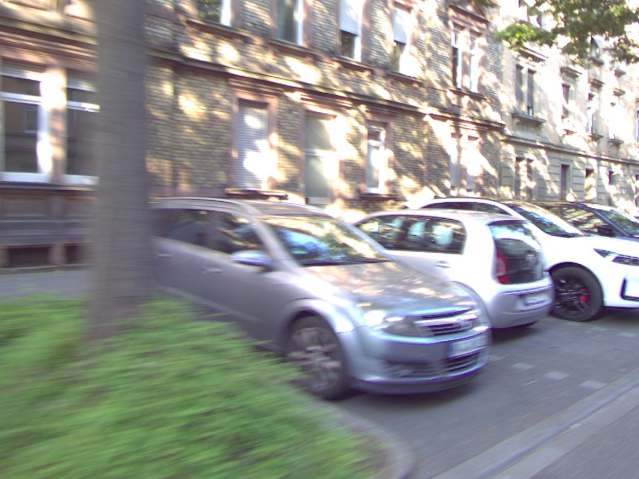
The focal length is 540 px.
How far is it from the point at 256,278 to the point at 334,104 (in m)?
10.3

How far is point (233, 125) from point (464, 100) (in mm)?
9589

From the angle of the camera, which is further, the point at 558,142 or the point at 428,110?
the point at 558,142

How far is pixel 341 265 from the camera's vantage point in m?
4.59

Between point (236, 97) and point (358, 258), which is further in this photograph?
point (236, 97)

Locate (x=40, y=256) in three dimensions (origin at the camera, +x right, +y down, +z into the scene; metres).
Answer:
(-4.90, 0.29, 9.26)

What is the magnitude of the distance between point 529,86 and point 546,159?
3040 mm

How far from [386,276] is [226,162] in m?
8.26

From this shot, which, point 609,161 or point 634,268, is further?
point 609,161

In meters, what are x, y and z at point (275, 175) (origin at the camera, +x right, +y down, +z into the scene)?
(-1.08, -1.48, 13.05)

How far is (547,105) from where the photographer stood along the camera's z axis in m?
23.0

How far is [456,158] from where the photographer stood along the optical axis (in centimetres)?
1869

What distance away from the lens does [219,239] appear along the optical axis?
522cm

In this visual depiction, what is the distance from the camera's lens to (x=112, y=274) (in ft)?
10.1

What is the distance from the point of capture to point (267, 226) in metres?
4.90

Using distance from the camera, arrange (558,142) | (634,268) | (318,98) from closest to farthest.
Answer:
1. (634,268)
2. (318,98)
3. (558,142)

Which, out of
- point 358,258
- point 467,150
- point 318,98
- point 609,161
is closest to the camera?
point 358,258

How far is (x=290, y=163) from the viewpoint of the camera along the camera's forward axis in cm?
1337

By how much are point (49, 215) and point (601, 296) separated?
8.77 metres

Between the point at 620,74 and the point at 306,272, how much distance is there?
99.7 feet

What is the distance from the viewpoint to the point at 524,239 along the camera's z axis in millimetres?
7029

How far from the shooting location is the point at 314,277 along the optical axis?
4382 millimetres

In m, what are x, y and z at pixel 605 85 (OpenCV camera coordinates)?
(13.97, -7.29, 27.54)
